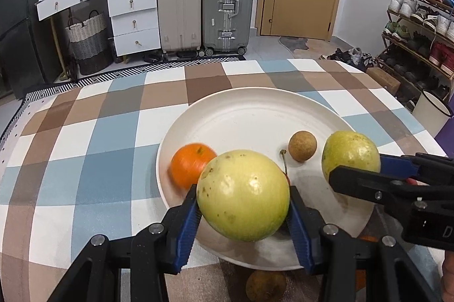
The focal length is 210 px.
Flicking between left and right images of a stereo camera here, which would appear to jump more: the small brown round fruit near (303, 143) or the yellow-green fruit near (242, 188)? the yellow-green fruit
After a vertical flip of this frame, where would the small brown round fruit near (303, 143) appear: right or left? right
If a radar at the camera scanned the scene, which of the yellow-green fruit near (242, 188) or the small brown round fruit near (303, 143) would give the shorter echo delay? the yellow-green fruit
